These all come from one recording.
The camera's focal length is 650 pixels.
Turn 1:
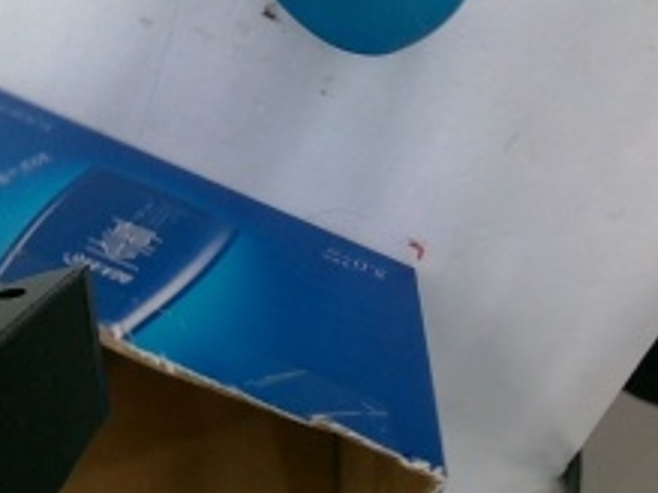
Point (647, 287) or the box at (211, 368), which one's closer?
The box at (211, 368)
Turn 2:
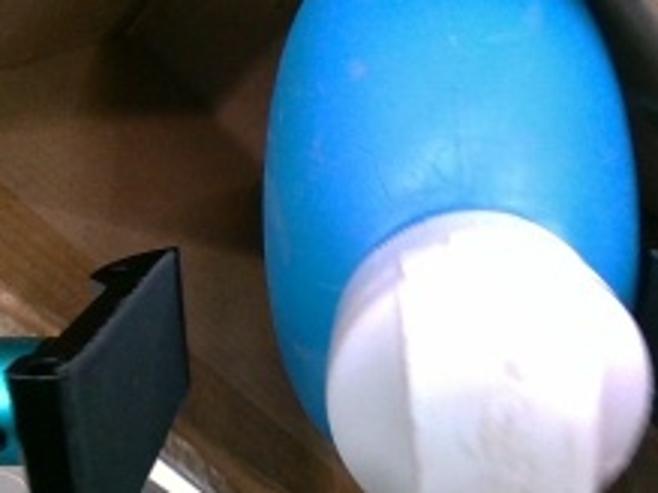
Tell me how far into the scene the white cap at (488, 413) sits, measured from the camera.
~5.7 cm
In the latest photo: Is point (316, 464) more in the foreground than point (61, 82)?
Yes
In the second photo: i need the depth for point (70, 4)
~15.2 cm
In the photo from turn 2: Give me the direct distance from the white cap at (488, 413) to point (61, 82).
~14.4 cm
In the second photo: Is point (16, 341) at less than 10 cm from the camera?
Yes
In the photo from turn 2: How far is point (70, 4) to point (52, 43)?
~1.4 cm
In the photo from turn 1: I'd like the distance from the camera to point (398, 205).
~33.5 cm
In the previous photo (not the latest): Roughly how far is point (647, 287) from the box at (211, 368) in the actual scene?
~26.0 cm
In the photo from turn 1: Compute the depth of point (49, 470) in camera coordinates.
~8.3 cm
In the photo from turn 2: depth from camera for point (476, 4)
~8.9 cm
